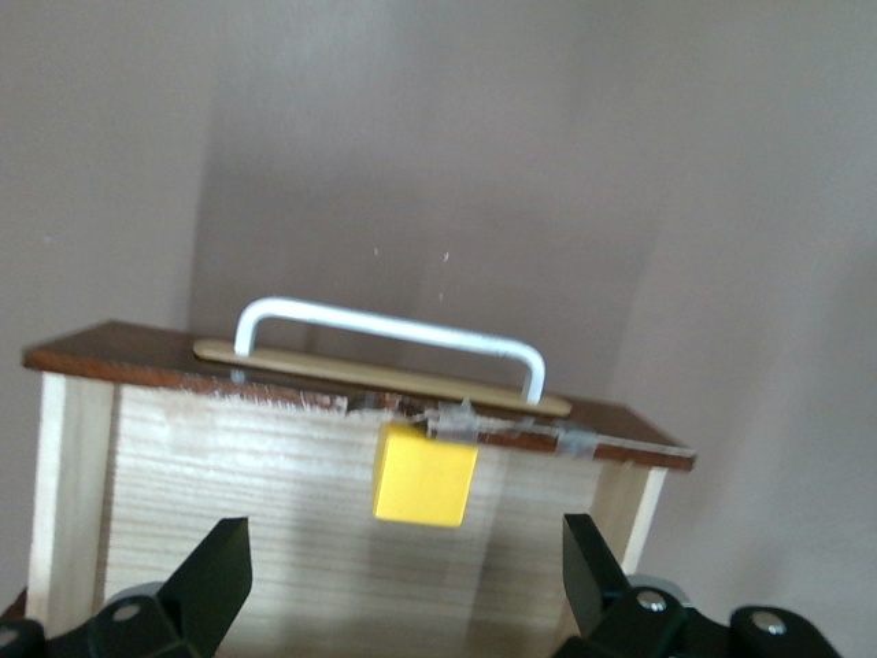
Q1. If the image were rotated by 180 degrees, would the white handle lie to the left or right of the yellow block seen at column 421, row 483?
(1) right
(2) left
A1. (1)

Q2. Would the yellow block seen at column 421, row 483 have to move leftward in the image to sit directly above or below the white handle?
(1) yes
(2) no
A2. (1)

